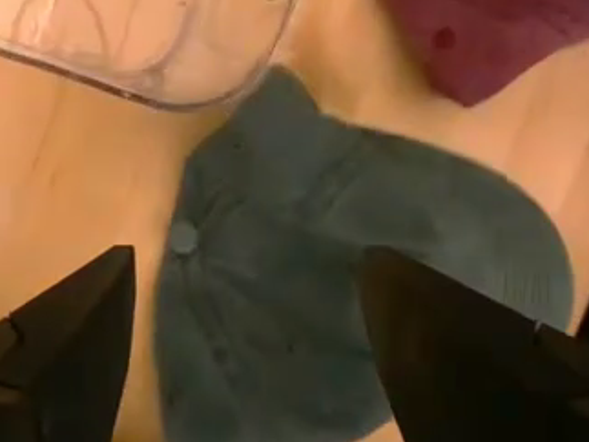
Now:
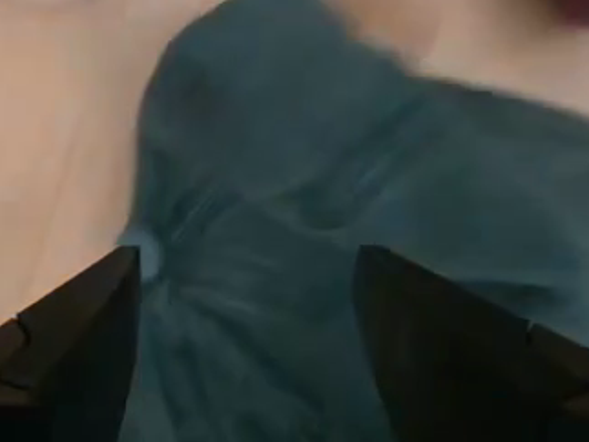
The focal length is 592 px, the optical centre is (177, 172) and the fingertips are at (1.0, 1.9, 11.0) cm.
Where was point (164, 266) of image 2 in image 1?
[198, 243]
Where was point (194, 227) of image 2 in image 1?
[214, 220]
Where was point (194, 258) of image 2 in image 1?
[214, 239]
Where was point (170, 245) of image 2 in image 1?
[201, 231]
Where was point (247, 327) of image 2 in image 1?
[247, 288]
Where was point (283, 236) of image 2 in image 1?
[271, 225]
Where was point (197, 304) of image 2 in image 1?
[216, 268]
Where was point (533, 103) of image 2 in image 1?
[414, 141]
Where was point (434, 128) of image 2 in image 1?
[364, 162]
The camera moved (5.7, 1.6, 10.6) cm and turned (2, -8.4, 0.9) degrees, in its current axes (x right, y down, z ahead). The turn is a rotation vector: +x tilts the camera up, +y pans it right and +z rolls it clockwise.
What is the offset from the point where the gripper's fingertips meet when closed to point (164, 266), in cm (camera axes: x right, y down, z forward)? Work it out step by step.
In image 1: (198, 243)
Lens distortion: small
Corrected for the turn = (198, 243) rotated by (-2, 8.4, -0.9) degrees = (288, 264)
Parallax in x = 288 - 164 = 124 px
Pixels from centre = 288 - 177 = 111 px
Depth = (focal length * move right - pixels from centre * move ahead) / parallax = (592 * 5.7 - 111 * 10.6) / 124 = (3374.4 - 1176.6) / 124 = 2197.8 / 124 = 17.7 cm
Right of the camera = (x - centre x) * depth / focal length = (164 - 177) * 17.7 / 592 = -0.4 cm
Down from the camera = (y - centre y) * depth / focal length = (266 - 172) * 17.7 / 592 = 2.8 cm
Offset = (right, down, depth) - fingertips = (-0.4, 2.8, 17.7) - (1.0, 1.9, 11.0) = (-1.4, 0.9, 6.7) cm
Would the fingertips close on that exact spot? no
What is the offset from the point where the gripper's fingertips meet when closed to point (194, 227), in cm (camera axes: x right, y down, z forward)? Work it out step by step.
In image 1: (214, 220)
Lens distortion: small
Corrected for the turn = (214, 220) rotated by (-2, 8.4, -0.9) degrees = (304, 241)
Parallax in x = 304 - 194 = 110 px
Pixels from centre = 304 - 177 = 127 px
Depth = (focal length * move right - pixels from centre * move ahead) / parallax = (592 * 5.7 - 127 * 10.6) / 110 = (3374.4 - 1346.2) / 110 = 2028.2 / 110 = 18.4 cm
Right of the camera = (x - centre x) * depth / focal length = (194 - 177) * 18.4 / 592 = 0.5 cm
Down from the camera = (y - centre y) * depth / focal length = (227 - 172) * 18.4 / 592 = 1.7 cm
Offset = (right, down, depth) - fingertips = (0.5, 1.7, 18.4) - (1.0, 1.9, 11.0) = (-0.5, -0.2, 7.4) cm
Would the fingertips close on that exact spot? no
